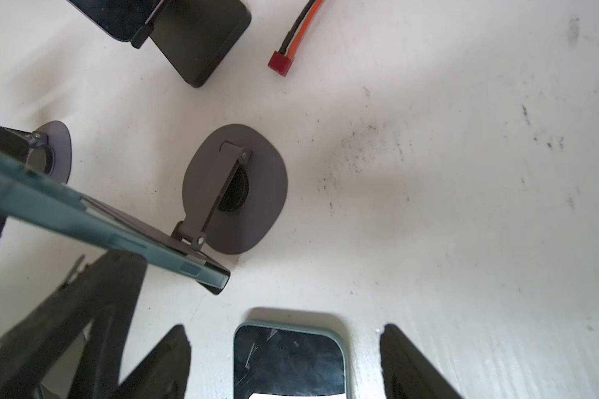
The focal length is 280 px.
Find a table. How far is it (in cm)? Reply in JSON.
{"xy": [481, 197], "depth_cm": 14.4}
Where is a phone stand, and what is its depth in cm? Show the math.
Pixel: (242, 197)
Edges: (222, 252), (247, 126)
Apparent size = sqrt((247 - 222)^2 + (252 - 126)^2) = 128 px
True size: about 8.5 cm
Distance = focal length * true size / apparent size = 280 * 8.5 / 128 = 18.6 cm
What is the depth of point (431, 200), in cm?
15.2
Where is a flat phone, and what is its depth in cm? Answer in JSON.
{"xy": [290, 369], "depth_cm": 16.1}
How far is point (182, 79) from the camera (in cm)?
23.1
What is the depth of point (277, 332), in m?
0.165
